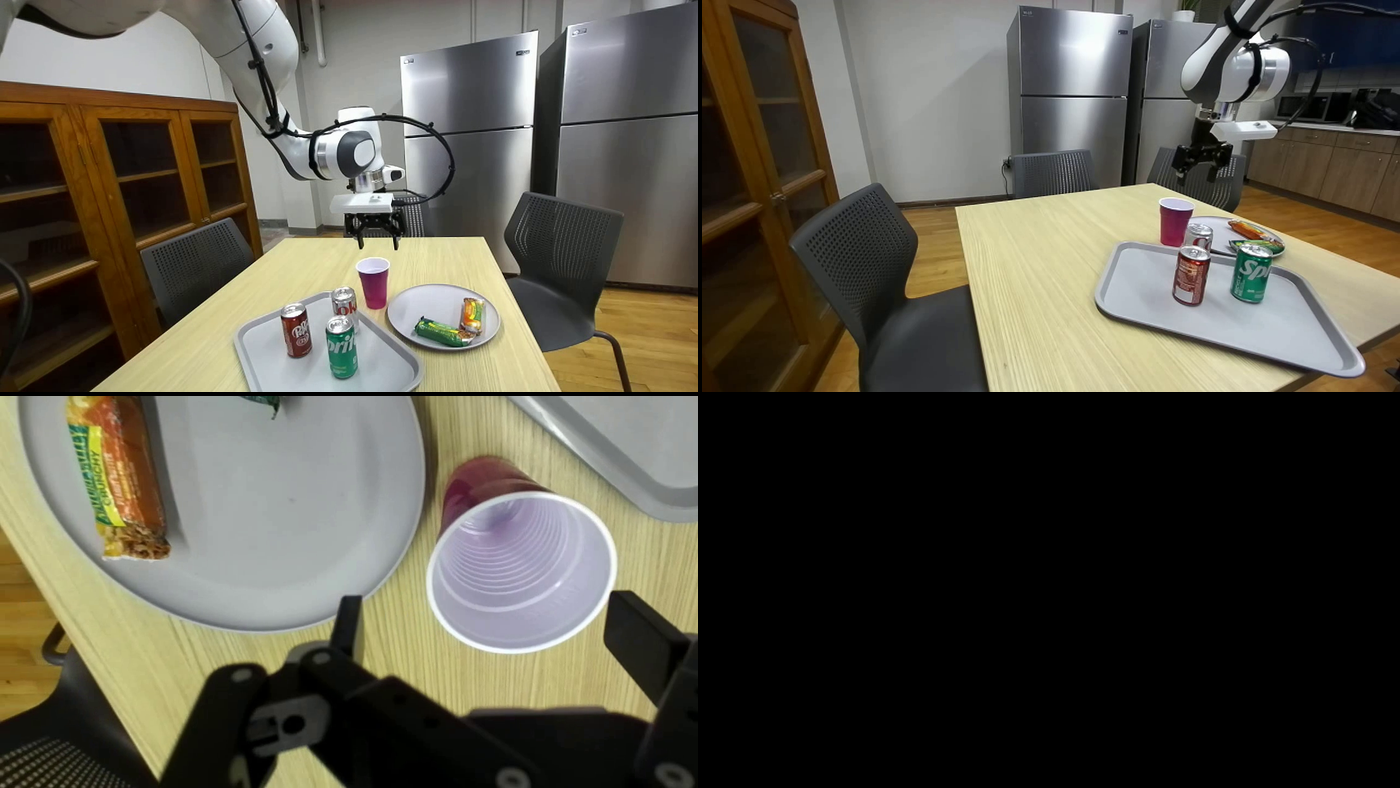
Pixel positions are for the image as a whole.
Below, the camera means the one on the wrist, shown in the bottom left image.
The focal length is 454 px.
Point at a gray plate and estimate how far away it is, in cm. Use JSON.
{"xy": [273, 509], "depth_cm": 32.9}
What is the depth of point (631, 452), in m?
0.304
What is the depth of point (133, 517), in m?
0.300
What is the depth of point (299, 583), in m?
0.357
